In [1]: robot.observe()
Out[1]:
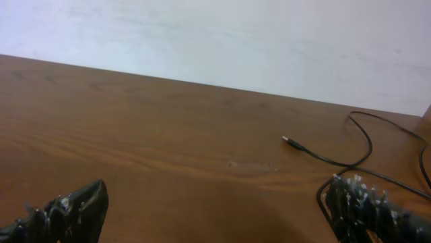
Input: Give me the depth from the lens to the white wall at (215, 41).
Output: 556 millimeters.
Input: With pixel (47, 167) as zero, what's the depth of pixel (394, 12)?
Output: Roughly 197 millimeters farther from the camera.
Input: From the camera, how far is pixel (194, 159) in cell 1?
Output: 355 millimeters.
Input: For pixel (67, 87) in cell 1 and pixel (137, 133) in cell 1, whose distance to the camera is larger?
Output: Pixel (67, 87) in cell 1 is the more distant one.
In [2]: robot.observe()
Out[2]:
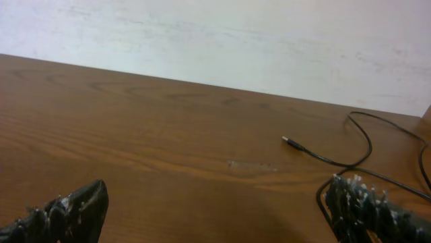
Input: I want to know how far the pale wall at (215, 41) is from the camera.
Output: It's roughly 556 millimeters from the lens.
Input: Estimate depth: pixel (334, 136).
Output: 468 millimeters from the camera.
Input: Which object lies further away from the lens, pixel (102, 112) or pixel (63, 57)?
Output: That would be pixel (63, 57).
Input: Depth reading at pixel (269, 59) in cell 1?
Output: About 568 millimeters.
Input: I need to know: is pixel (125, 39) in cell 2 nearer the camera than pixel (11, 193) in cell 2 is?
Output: No.
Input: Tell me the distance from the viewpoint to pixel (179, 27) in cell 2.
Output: I'd estimate 545 millimeters.
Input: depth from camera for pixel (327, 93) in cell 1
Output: About 605 millimeters from the camera.
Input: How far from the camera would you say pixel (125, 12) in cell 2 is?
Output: Maybe 539 millimeters.
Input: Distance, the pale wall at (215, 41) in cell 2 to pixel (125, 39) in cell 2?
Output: I'd say 237 millimeters.
